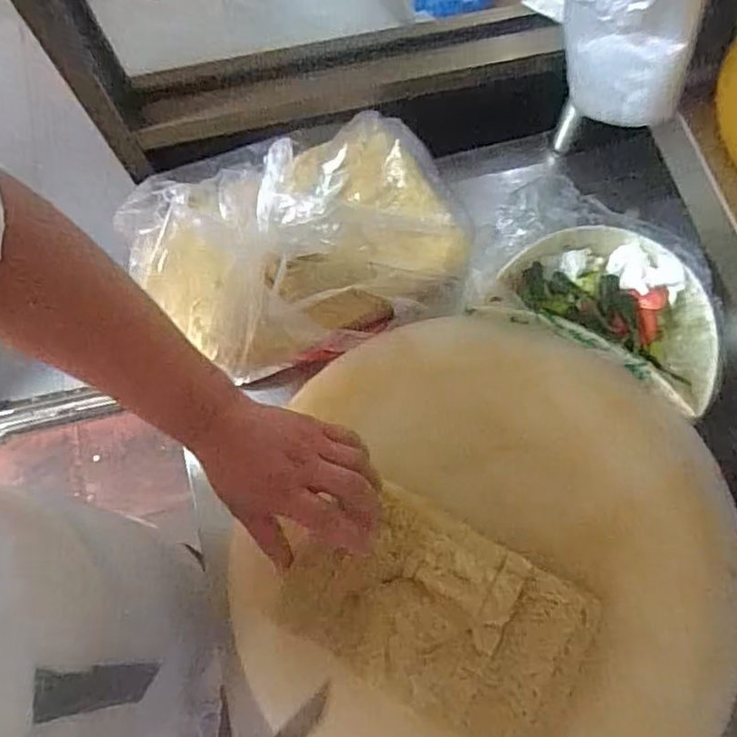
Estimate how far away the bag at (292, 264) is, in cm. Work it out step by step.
Edges: (148, 293), (449, 192)
Actual size ≈ 33.0 cm
Apparent size = √((449 - 148)² + (293 - 192)²) = 317 px
Focal length ≈ 600 px
Distance from the camera = focal length · actual size / apparent size = 600 · 33.0 / 317 = 62.5 cm
